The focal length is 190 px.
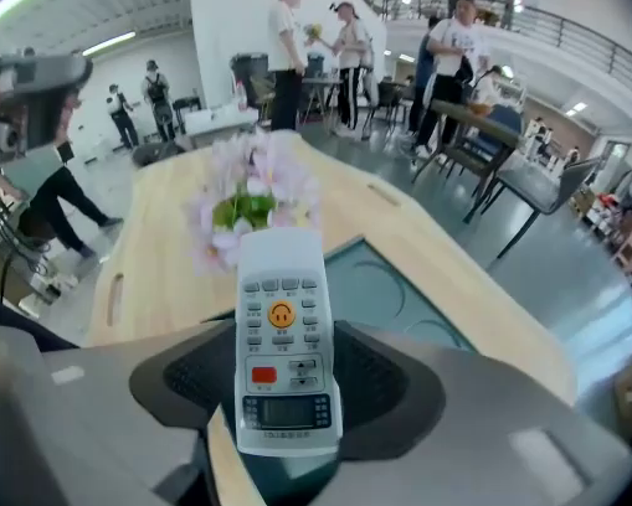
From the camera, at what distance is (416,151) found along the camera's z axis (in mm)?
1847

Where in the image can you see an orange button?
[282,315]

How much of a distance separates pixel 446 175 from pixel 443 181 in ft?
0.352

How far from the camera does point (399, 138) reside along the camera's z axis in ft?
7.255

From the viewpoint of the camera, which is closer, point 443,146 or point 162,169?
point 162,169

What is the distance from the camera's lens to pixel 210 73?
1.464 m

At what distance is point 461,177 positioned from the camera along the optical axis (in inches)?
62.22

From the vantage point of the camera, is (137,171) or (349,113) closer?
(137,171)

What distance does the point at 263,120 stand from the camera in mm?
2191

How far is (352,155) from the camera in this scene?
1.705m

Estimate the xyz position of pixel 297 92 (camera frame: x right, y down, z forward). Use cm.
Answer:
(-12.8, -145.7, 135.3)

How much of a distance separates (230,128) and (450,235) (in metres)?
1.548

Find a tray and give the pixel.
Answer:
[364,282]

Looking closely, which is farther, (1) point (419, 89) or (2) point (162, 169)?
(1) point (419, 89)

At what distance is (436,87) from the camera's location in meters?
1.287

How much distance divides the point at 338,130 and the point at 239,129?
147.1 centimetres

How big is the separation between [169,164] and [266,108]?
217.3cm

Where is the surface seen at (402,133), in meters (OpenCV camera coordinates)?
(1.348, -1.734, 2.392)

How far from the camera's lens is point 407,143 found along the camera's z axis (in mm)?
2101
